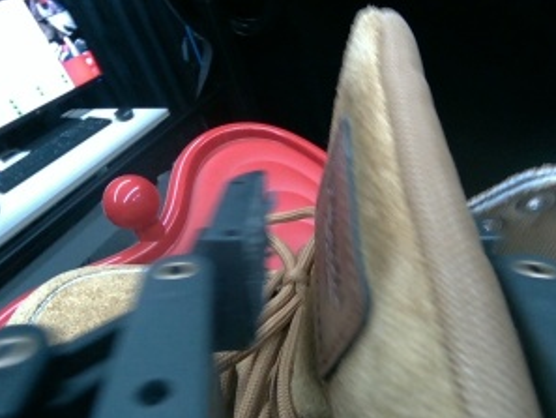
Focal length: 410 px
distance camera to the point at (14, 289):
5.0 feet
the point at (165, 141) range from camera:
4.4 feet
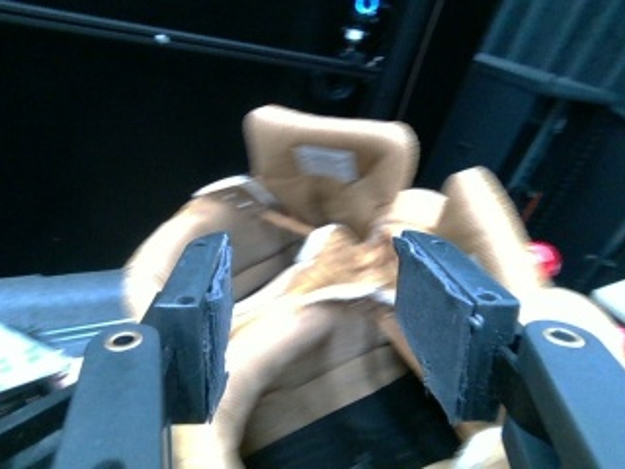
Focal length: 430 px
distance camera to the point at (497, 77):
4.9 feet
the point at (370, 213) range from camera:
0.8 feet
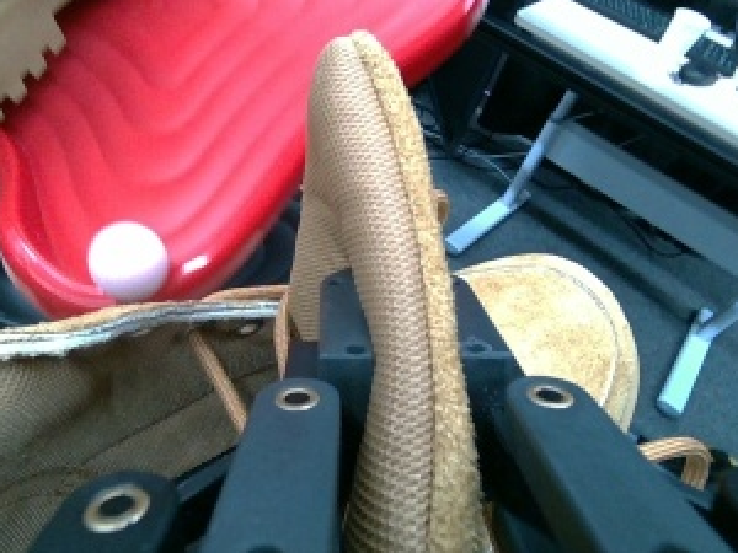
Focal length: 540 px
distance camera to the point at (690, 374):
5.3 feet
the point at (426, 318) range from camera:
0.3 feet
